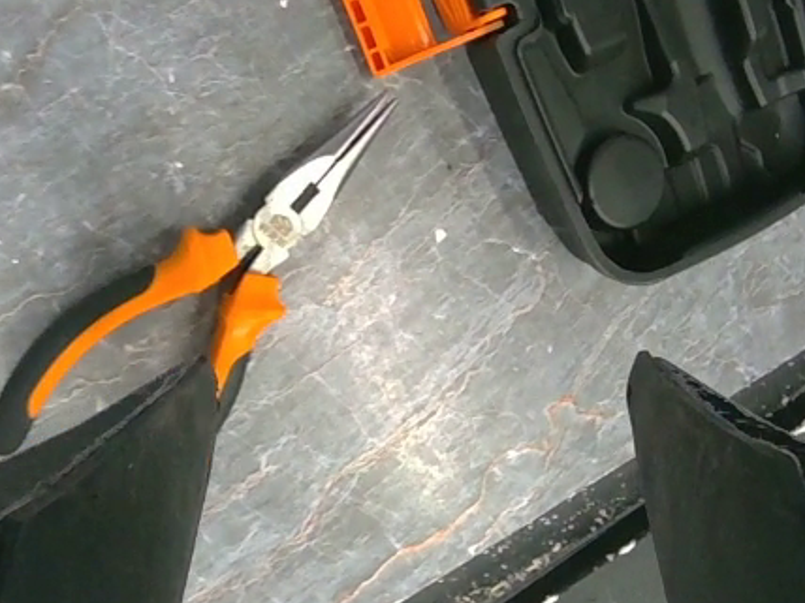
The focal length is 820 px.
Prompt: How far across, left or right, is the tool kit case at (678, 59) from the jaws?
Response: 0.098 m to the right

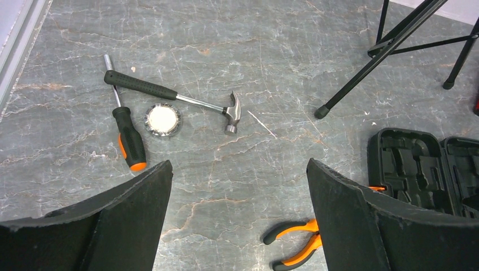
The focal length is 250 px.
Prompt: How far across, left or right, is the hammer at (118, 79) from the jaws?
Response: 0.182 m to the left

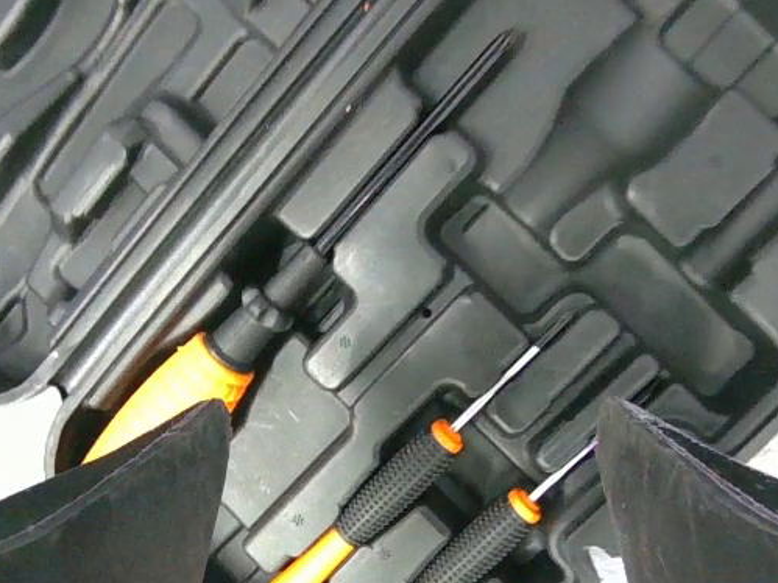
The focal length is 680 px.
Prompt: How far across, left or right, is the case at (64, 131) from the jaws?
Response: 0.113 m to the left

